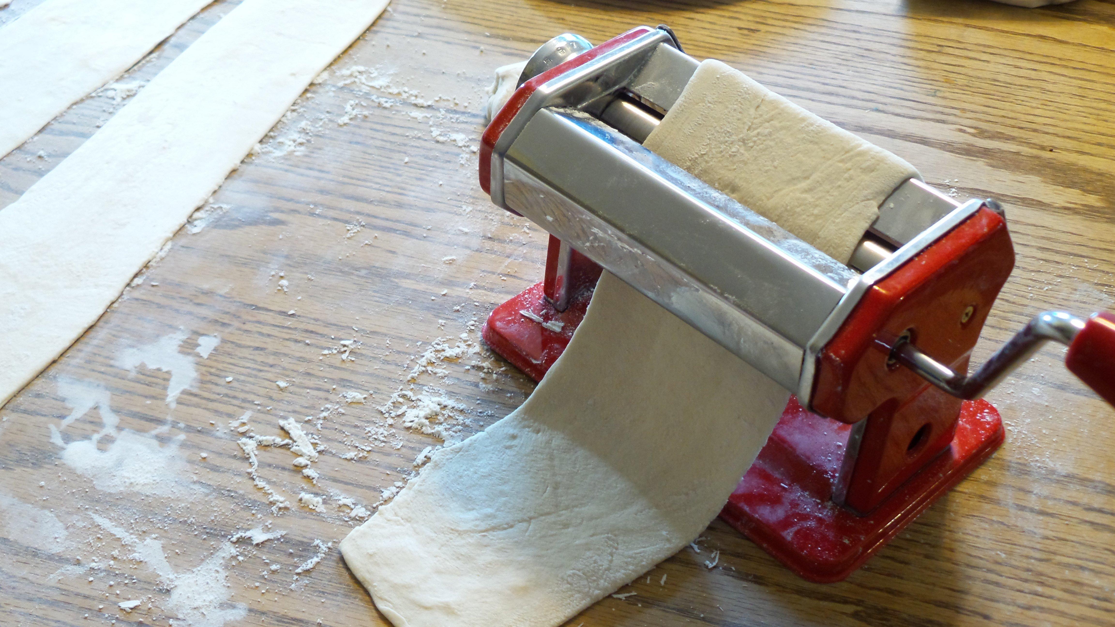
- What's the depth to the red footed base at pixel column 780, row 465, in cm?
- about 60.7 cm
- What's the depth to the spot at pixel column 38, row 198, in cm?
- about 76.1 cm
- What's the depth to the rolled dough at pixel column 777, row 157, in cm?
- about 55.1 cm
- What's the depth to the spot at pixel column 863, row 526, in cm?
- about 58.2 cm
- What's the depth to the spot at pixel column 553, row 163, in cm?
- about 56.3 cm
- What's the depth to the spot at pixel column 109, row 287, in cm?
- about 71.3 cm
